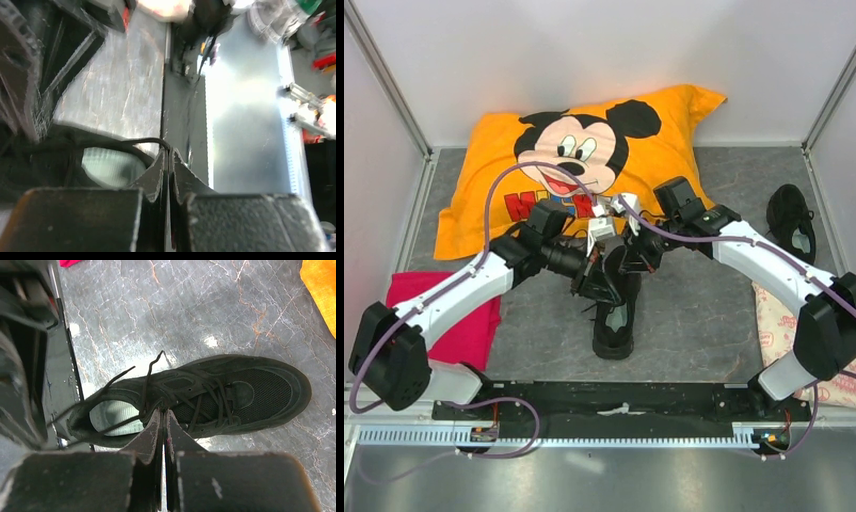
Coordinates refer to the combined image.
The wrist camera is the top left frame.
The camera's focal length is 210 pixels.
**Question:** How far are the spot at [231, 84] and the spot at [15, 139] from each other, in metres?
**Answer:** 0.488 m

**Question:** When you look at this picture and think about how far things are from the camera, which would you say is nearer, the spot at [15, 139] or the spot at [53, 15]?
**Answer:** The spot at [53, 15]

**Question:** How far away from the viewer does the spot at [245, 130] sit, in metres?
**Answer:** 0.536 m

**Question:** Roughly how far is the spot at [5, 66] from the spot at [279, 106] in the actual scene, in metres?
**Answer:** 0.736 m

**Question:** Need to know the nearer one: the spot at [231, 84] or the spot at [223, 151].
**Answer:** The spot at [223, 151]

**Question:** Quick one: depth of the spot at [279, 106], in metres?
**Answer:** 0.678 m

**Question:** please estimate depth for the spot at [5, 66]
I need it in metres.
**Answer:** 0.075 m

